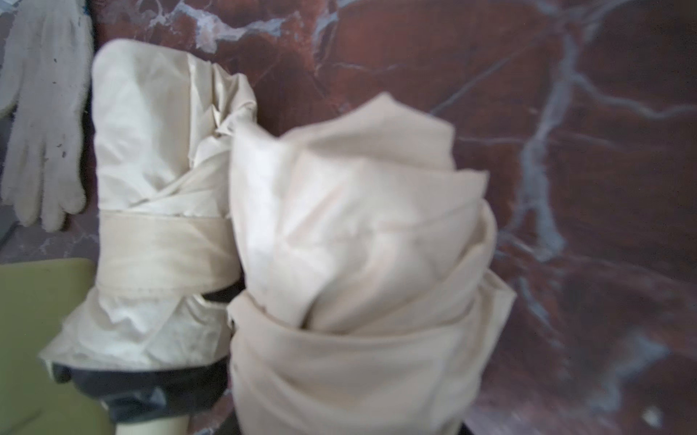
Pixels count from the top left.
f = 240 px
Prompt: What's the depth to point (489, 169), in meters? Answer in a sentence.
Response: The distance from the camera to point (489, 169) is 0.098 meters.

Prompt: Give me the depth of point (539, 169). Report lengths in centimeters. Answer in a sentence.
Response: In camera coordinates, point (539, 169) has a depth of 9.2 centimeters.

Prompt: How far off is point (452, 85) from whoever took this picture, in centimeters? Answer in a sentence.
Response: From where the picture was taken, point (452, 85) is about 10.2 centimeters away.

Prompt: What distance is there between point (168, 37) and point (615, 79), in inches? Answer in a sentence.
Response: The distance from point (168, 37) to point (615, 79) is 9.1 inches.

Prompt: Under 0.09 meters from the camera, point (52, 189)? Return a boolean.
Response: false

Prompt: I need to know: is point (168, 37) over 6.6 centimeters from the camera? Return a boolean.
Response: true

